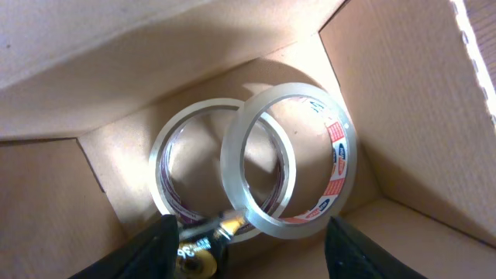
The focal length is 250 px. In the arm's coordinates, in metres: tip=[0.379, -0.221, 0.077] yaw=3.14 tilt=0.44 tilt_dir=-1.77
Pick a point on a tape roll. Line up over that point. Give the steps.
Tape roll: at (297, 227)
Spot straight below the gripper: (241, 200)
Offset right in the image ≈ 0.033 m
Offset up in the image ≈ -0.019 m
Image right, in the arm's axes = (cos(yaw), sin(yaw)) = (cos(3.14), sin(3.14)) = (-1.000, 0.002)
Image up, in the arm's axes = (-sin(yaw), cos(yaw)) = (-0.002, -1.000)
Move = offset right × image right + offset up × image up = 0.033 × (-1.000, 0.002) + (-0.019) × (-0.002, -1.000) = (-0.033, 0.019) m
Goal = tip + move = (0.379, -0.221) + (-0.033, 0.019) = (0.346, -0.202) m
Length of the move = √((-0.033)² + 0.019²) = 0.038 m
Already lined up (within 0.02 m)? 0.038 ≥ 0.02, so no
